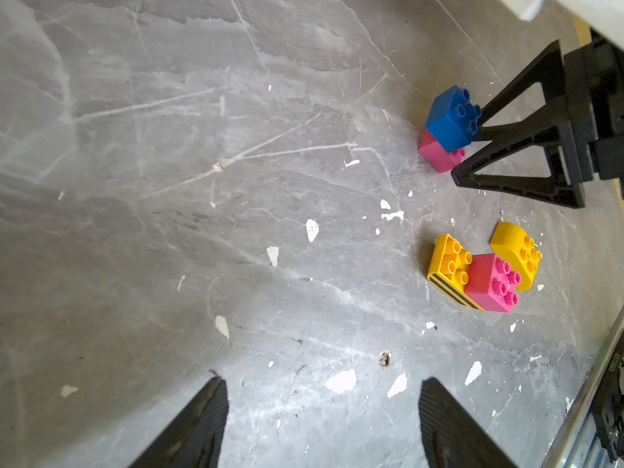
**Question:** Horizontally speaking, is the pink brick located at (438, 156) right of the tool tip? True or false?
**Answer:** true

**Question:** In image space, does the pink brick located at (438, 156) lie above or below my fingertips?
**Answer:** In the picture, the pink brick located at (438, 156) is above the fingertips.

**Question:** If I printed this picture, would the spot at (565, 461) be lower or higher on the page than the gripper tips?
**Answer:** In the picture, the spot at (565, 461) appears lower than the gripper tips.

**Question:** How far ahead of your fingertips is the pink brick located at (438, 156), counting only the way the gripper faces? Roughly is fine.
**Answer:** 7 in ahead.

